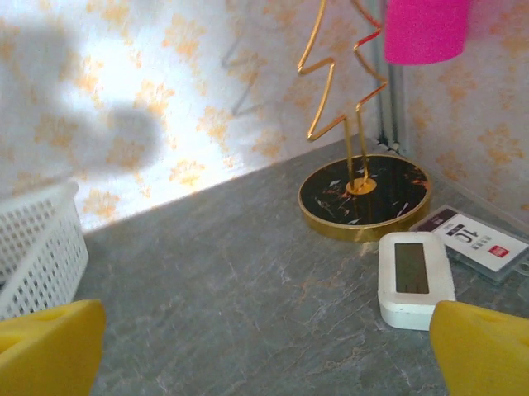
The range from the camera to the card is 29.3 cm.
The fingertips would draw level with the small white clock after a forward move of 13.6 cm.
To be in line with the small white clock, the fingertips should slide 12.0 cm to the right.
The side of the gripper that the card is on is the right.
